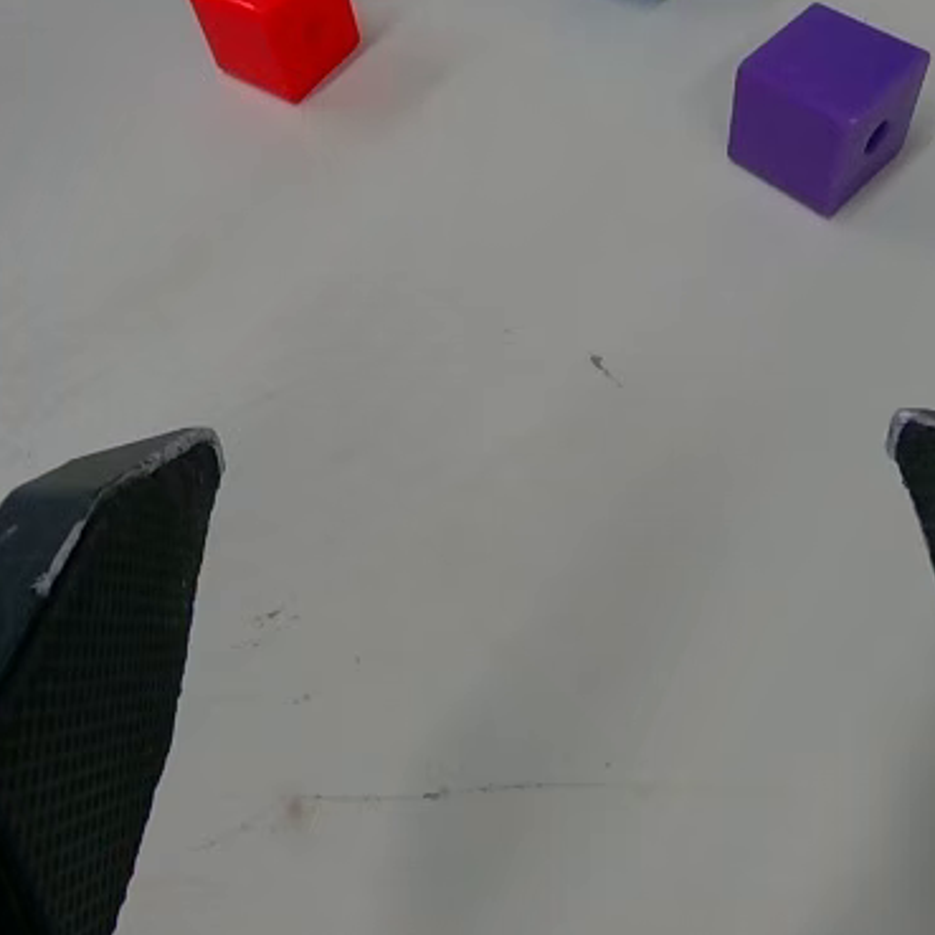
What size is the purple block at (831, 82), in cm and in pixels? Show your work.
True span ≈ 3.9 cm
Edge pixels: (782, 190), (859, 22)
Apparent span = √((859 - 782)² + (190 - 22)²) = 185 px
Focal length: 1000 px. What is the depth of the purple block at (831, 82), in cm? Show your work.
Distance from the camera = focal length · true span / apparent span = 1000 · 3.9 / 185 = 21.1 cm
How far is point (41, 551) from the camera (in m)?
0.068
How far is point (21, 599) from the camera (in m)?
0.064
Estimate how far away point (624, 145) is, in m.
0.241
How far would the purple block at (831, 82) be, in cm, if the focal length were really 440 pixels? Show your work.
Distance from the camera = focal length · true span / apparent span = 440 · 3.9 / 185 = 9.3 cm
